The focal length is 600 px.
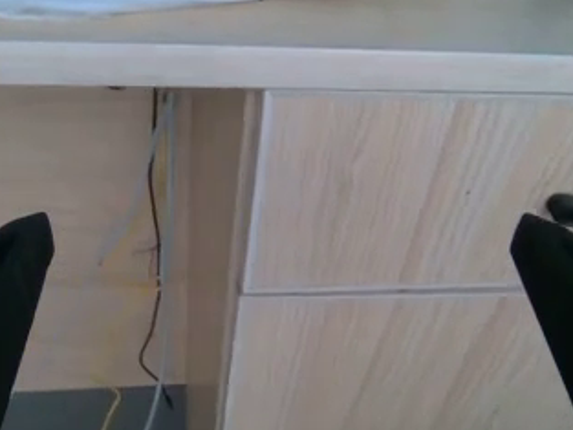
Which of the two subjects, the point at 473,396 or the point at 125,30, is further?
the point at 473,396

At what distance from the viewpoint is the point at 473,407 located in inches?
18.15

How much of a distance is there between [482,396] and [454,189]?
0.213 meters

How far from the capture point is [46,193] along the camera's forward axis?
865mm

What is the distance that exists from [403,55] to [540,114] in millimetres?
73

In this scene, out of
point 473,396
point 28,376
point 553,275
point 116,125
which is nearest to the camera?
point 553,275

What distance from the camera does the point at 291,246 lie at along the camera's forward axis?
0.323m

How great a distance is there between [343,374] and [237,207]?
0.165 meters

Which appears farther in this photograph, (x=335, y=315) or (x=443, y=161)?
(x=335, y=315)

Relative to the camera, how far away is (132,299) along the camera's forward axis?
3.359 feet

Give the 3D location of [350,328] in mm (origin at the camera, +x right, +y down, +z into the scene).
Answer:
(39, 70, 375)

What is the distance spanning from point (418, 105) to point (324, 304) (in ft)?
0.441

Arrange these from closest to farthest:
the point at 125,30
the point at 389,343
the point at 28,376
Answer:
the point at 125,30 → the point at 389,343 → the point at 28,376

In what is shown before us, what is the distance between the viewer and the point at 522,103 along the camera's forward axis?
281 millimetres

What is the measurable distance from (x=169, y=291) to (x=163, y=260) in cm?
7.1

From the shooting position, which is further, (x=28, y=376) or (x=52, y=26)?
(x=28, y=376)

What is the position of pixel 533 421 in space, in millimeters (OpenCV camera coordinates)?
(197, 166, 490)

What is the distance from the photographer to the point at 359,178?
298 mm

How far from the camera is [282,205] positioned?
11.92 inches

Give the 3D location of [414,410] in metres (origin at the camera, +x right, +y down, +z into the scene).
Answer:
(0.095, 0.146, 0.453)

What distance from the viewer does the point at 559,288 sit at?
0.119 metres

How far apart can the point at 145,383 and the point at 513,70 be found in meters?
1.061

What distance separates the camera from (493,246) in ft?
1.128
